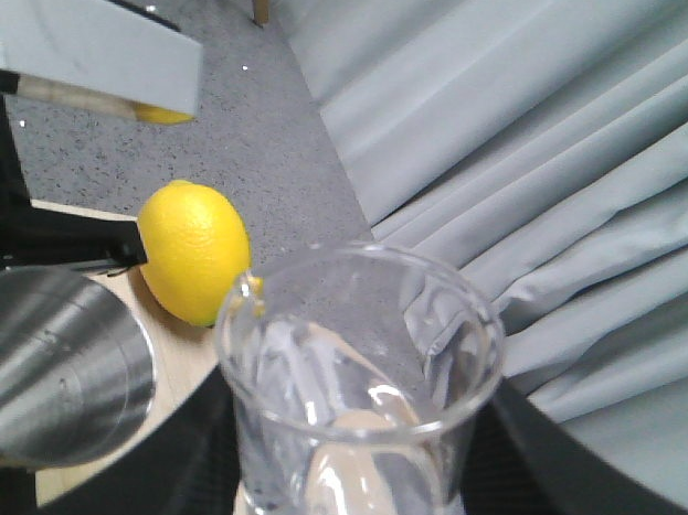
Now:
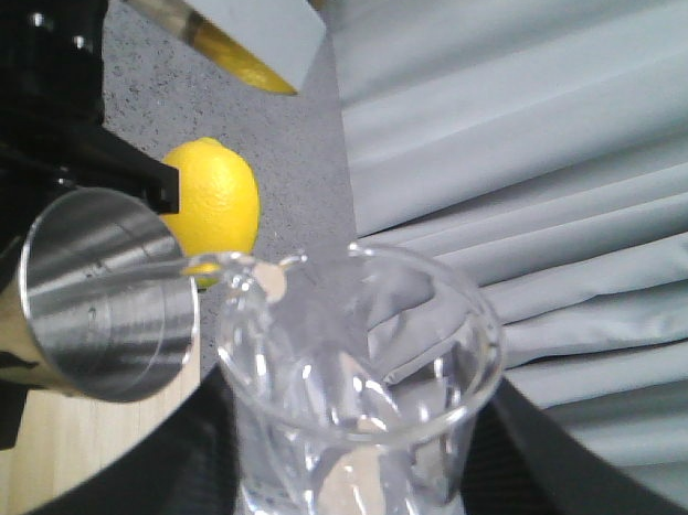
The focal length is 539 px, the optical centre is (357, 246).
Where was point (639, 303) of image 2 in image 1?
[665, 206]
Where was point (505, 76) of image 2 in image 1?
[466, 24]
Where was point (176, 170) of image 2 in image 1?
[133, 223]
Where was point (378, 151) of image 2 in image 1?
[365, 138]
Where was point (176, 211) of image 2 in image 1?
[144, 260]
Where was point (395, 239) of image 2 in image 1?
[406, 218]
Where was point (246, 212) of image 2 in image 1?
[232, 239]
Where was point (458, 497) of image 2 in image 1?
on the gripper
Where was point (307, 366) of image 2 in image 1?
moved
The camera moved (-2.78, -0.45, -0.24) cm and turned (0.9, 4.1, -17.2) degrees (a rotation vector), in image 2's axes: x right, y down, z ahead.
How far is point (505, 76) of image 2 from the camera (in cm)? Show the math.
Match in image 1: (466, 24)
Lens distortion: small
Corrected for the turn = (466, 24) rotated by (-0.9, -4.1, 17.2) degrees = (484, 73)
Parallax in x = 484 - 505 = -21 px
Pixels from centre = 484 - 357 = 127 px
Depth = (focal length × move right - pixels from centre × move ahead) / parallax = (539 × (-2.78) - 127 × (-0.24)) / (-21) = (-1498.42 - (-30.48)) / (-21) = -1467.94 / (-21) = 69.9 cm
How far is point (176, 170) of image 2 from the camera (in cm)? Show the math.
Match in image 1: (133, 223)
Lens distortion: small
Corrected for the turn = (133, 223) rotated by (-0.9, -4.1, 17.2) degrees = (104, 158)
Parallax in x = 104 - 176 = -72 px
Pixels from centre = 104 - 357 = -253 px
Depth = (focal length × move right - pixels from centre × move ahead) / parallax = (539 × (-2.78) - (-253) × (-0.24)) / (-72) = (-1498.42 - 60.72) / (-72) = -1559.14 / (-72) = 21.7 cm
